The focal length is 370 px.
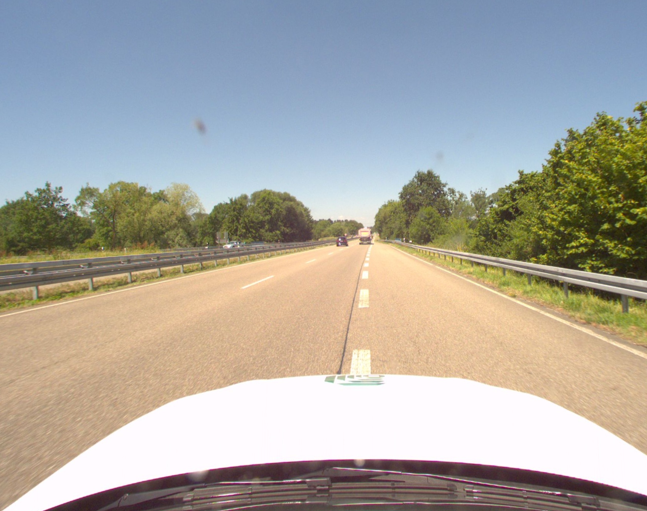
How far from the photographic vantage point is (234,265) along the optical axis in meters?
22.2

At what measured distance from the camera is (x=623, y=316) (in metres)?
5.76

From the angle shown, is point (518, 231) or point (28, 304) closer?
point (28, 304)

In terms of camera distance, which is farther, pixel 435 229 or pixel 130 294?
pixel 435 229

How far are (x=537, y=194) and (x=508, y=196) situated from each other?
20.8 ft

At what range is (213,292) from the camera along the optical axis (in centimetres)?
1109

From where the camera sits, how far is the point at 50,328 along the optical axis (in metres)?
7.01

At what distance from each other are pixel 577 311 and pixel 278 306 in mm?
6028

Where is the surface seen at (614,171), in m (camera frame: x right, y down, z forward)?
(6.83, -1.94, 8.08)

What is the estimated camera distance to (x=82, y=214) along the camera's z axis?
158 feet

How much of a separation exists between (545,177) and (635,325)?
24.4 ft

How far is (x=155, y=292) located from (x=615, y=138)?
13.4 m

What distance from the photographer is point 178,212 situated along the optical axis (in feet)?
183

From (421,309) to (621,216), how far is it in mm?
5562

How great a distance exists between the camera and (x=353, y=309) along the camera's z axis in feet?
26.1

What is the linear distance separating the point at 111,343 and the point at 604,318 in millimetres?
7779

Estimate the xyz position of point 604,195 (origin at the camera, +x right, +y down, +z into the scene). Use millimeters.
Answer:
(7093, -1495, 8759)

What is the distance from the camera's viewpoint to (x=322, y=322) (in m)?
6.74

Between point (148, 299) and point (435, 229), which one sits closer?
point (148, 299)

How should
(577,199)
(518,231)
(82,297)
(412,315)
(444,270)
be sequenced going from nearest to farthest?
1. (412,315)
2. (577,199)
3. (82,297)
4. (518,231)
5. (444,270)

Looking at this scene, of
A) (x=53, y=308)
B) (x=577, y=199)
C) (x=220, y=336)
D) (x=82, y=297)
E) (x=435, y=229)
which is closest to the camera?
(x=220, y=336)

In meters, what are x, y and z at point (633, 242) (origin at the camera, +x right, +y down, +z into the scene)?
(7.43, -0.31, 8.31)

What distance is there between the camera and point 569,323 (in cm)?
614
